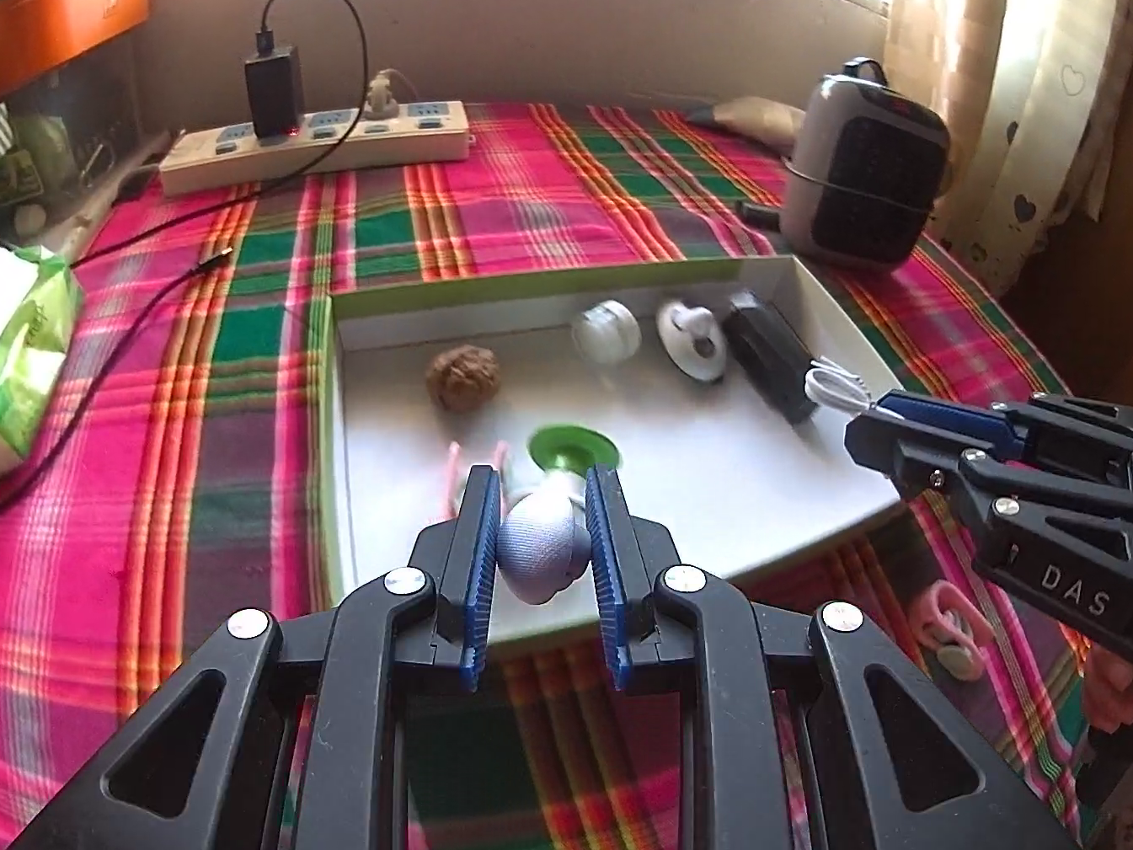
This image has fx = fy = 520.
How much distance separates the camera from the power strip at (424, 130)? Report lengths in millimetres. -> Roughly 359 mm.
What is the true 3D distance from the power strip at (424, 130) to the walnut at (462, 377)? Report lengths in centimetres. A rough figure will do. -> Roughly 25 cm.
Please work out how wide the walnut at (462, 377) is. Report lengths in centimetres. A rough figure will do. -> Roughly 3 cm.
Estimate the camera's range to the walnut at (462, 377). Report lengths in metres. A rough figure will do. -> Roughly 0.19 m.
